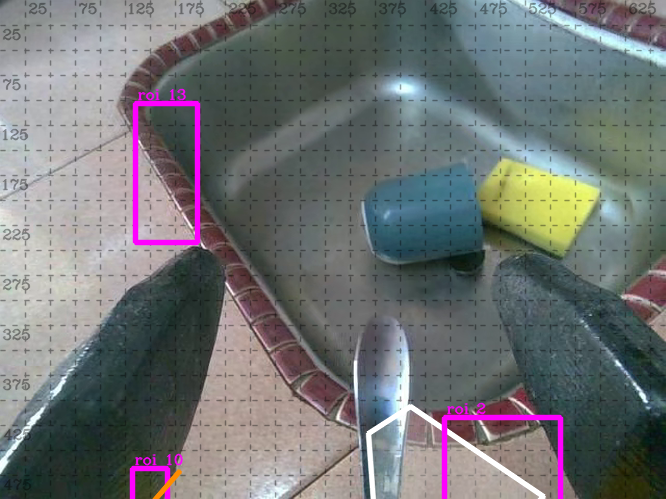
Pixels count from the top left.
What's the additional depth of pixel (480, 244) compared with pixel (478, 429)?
17.9 centimeters, approximately.
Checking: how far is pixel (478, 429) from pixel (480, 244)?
About 20.2 centimeters, straight-line.
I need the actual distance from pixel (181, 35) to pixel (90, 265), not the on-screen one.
24.5 centimeters
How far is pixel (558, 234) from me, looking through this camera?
35.3 centimeters or so.
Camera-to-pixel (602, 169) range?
Pixel (602, 169) sits about 36.3 centimeters away.
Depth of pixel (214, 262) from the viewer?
That's 9.3 centimeters.
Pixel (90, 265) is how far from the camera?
Somewhere near 24.5 centimeters.
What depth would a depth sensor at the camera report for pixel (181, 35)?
It's 38.1 centimeters away.
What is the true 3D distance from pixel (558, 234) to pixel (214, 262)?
That's roughly 33.9 centimeters.
